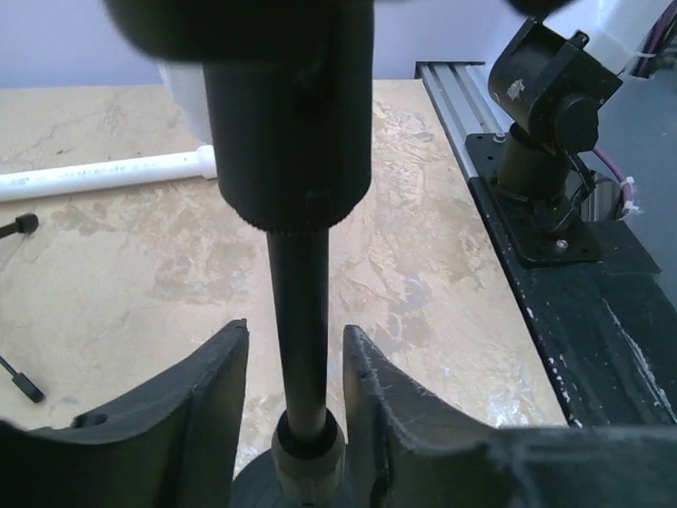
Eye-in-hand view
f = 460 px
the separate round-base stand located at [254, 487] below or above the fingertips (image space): Below
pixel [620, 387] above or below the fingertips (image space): Below
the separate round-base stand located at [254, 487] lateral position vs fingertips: Left: 2.8 cm
